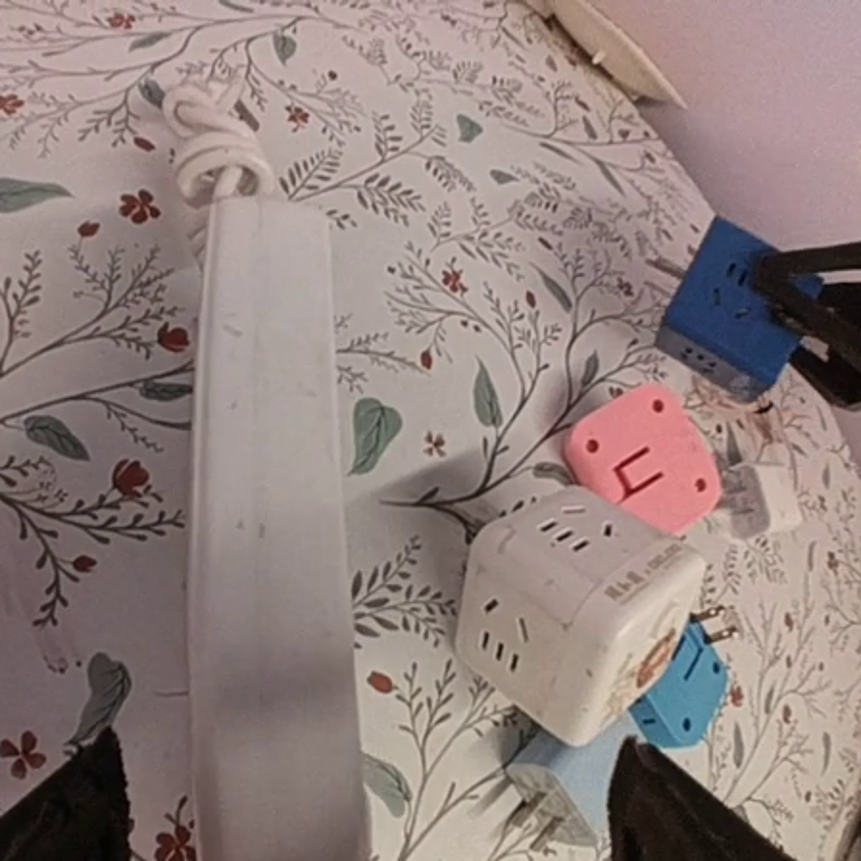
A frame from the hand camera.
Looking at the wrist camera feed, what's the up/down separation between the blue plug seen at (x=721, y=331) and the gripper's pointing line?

up by 1.1 in

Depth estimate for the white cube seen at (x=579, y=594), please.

around 6.6 in

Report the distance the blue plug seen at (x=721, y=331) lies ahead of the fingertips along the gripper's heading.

around 7.3 in

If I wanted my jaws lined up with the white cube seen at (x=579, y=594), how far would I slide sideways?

right by 2.2 in

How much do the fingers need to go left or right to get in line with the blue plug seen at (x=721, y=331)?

right by 5.9 in

